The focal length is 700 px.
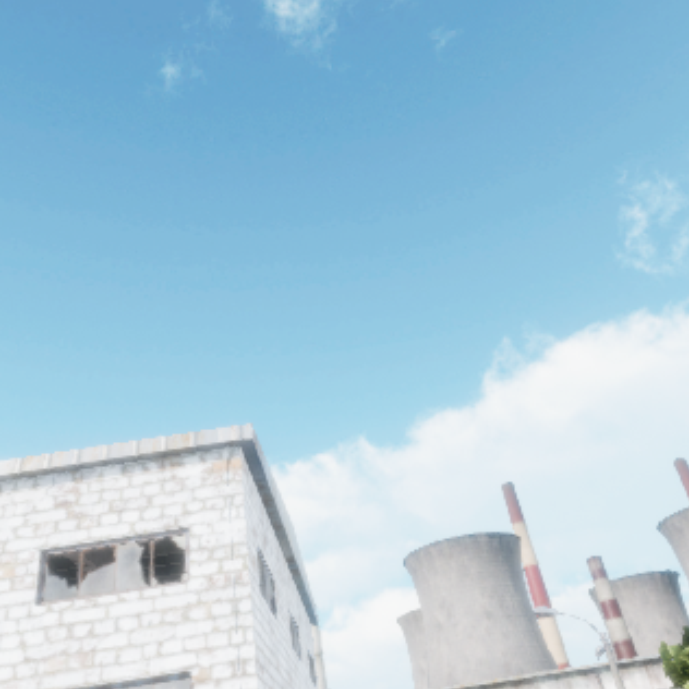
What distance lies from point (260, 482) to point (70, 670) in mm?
5499

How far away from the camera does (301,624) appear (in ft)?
80.7

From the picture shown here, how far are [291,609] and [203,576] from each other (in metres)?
8.85

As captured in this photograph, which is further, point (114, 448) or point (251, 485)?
point (251, 485)

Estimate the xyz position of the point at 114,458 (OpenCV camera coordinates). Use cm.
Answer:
(-473, 239, 1408)

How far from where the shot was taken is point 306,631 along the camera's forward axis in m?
26.3

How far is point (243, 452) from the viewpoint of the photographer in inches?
579

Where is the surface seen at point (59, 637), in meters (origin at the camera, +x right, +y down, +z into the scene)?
(-5.19, 5.35, 12.53)

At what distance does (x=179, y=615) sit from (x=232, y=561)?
1305 millimetres

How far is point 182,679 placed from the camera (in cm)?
1225

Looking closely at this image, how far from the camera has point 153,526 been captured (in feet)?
44.5

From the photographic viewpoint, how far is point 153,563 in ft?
68.4

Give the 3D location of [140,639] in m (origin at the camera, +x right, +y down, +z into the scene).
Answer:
(-3.70, 5.34, 12.47)

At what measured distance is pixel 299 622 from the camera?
23.7 metres

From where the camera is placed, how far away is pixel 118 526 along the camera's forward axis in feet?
44.6

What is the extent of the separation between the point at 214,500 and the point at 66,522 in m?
2.95

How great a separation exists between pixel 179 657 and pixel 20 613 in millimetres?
3160

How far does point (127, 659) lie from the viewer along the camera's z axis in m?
12.3

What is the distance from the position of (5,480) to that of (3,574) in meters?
1.93
